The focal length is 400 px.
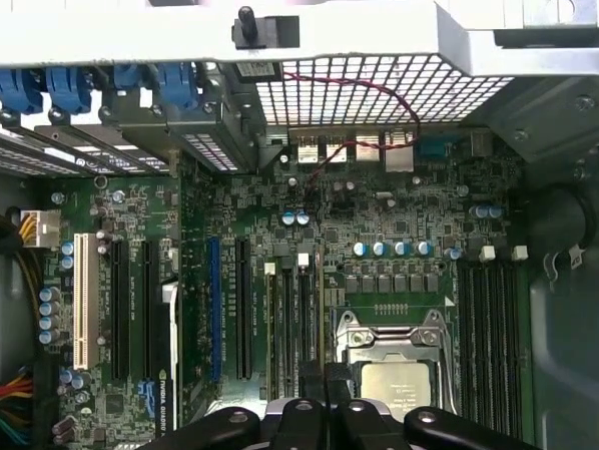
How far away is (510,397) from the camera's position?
253 mm

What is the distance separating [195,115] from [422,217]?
0.166 m

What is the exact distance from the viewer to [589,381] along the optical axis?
0.209m

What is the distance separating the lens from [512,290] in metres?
0.256

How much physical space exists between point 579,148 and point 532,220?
0.083 metres

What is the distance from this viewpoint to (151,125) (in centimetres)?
15.7

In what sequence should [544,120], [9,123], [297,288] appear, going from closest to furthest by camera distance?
[9,123]
[544,120]
[297,288]

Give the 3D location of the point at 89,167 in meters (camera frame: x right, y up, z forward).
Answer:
(-0.128, 0.035, 0.240)

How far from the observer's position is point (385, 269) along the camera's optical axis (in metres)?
0.260

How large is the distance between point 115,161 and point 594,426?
29.7 centimetres

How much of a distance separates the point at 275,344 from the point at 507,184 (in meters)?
0.186

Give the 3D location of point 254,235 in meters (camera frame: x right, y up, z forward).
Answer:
(-0.029, -0.007, 0.263)

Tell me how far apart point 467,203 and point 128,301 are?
0.763ft

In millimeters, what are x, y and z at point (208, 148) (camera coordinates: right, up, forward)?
(-45, 38, 196)

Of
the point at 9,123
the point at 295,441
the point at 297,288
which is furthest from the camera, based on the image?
the point at 297,288

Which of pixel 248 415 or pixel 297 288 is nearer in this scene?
pixel 248 415

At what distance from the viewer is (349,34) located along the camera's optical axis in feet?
0.377

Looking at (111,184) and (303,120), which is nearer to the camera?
(303,120)

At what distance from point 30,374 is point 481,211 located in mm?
298

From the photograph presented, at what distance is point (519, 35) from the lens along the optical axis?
13.3 cm

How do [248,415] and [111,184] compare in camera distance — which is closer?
[248,415]

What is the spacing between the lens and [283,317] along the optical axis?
0.846 feet

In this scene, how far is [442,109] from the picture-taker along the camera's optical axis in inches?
8.18
